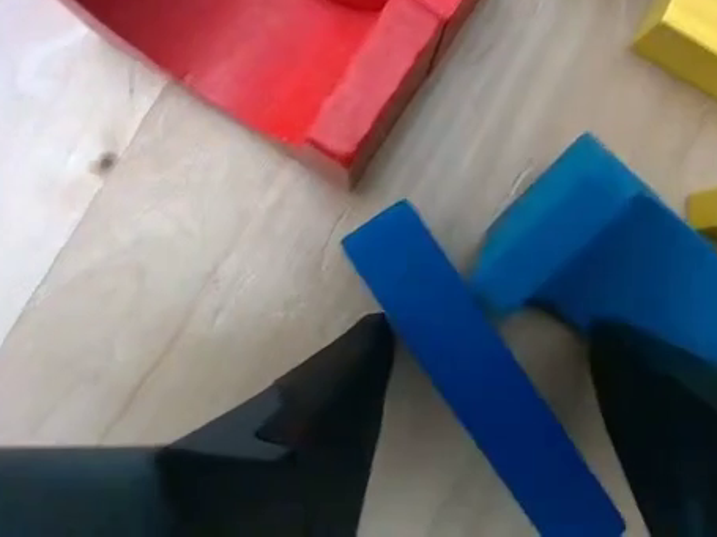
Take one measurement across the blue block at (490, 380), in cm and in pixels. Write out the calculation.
Physical size ≈ 1.3 cm
Opposite edges: (451, 407), (517, 362)
Size in pixels = √((517 - 451)² + (407 - 362)²) = 80 px
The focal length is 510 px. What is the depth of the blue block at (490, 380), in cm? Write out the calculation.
Depth = focal length × physical size / size in pixels = 510 × 1.3 / 80 = 8.3 cm
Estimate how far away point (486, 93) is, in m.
0.112
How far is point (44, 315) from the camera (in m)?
0.098
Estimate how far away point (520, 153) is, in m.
0.113
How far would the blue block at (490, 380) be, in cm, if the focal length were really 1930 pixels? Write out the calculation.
Depth = focal length × physical size / size in pixels = 1930 × 1.3 / 80 = 31.4 cm
